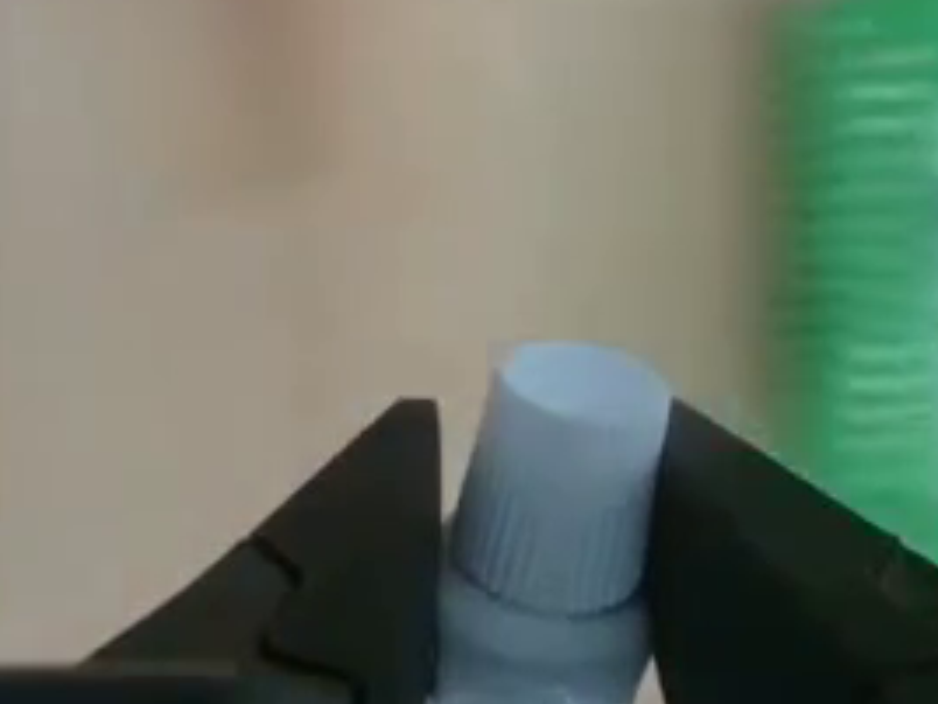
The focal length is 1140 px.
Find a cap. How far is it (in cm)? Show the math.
Location: (554, 499)
Opposite edges: (537, 611), (580, 345)
Apparent size = sqrt((580 - 537)^2 + (611 - 345)^2) = 269 px
Actual size: about 2.1 cm
Depth = focal length * actual size / apparent size = 1140 * 2.1 / 269 = 8.9 cm
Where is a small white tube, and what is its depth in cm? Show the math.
Location: (540, 663)
Opposite edges: (443, 600), (644, 626)
Apparent size = sqrt((644 - 443)^2 + (626 - 600)^2) = 203 px
Actual size: about 1.7 cm
Depth = focal length * actual size / apparent size = 1140 * 1.7 / 203 = 9.5 cm
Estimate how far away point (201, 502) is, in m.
0.214
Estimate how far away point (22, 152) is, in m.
0.193
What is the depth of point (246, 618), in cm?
6.4
